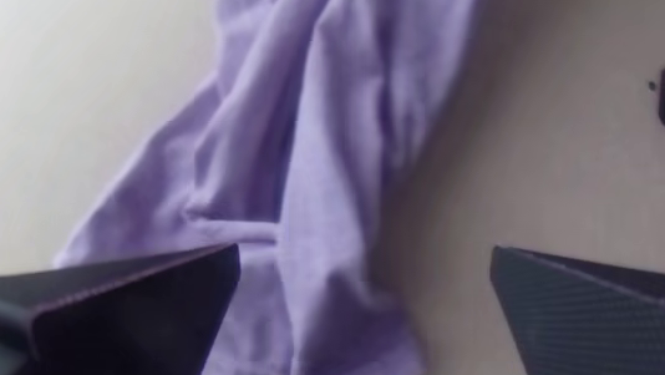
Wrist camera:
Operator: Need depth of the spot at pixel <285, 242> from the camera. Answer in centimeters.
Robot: 18.7 cm
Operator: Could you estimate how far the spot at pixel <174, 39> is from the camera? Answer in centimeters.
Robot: 24.4 cm
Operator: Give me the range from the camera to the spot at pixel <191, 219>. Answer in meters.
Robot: 0.212 m
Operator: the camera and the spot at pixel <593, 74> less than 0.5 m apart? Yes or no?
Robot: yes
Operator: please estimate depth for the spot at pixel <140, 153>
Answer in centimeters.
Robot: 22.2 cm
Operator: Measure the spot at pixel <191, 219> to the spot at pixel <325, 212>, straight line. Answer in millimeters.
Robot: 76 mm
